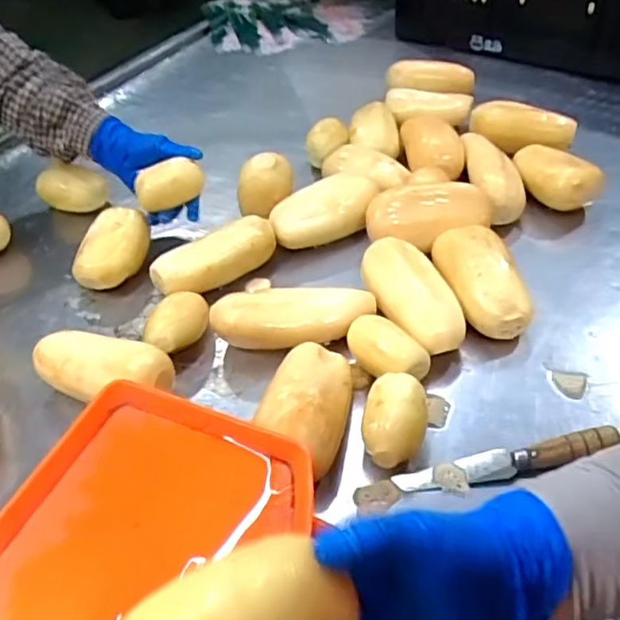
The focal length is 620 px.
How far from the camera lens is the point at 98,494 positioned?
0.459 m

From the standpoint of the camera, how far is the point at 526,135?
88.6cm

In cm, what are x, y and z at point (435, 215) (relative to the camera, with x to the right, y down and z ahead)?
(15.3, -11.4, 75.2)

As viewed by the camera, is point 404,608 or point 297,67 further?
point 297,67

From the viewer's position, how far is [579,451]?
55.7cm

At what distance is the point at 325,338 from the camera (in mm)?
679

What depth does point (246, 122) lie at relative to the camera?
1114mm

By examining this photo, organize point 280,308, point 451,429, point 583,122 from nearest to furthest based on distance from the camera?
1. point 451,429
2. point 280,308
3. point 583,122

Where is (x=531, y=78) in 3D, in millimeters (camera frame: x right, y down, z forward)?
(399, -418, 1118)

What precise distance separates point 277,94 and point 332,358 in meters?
0.747

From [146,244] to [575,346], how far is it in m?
0.535

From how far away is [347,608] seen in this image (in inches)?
10.41

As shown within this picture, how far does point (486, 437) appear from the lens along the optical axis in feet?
1.932

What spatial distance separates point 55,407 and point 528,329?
0.522 metres

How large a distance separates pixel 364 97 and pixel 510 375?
77.8 cm

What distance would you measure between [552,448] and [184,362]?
1.286 feet

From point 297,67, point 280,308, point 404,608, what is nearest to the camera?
point 404,608

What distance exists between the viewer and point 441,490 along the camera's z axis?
1.843 feet

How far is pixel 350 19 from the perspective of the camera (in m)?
1.351

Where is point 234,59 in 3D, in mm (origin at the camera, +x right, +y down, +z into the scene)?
(-159, -525, 1298)

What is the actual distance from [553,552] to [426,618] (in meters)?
0.070

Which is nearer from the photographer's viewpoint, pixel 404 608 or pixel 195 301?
pixel 404 608

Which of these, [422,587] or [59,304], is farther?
[59,304]
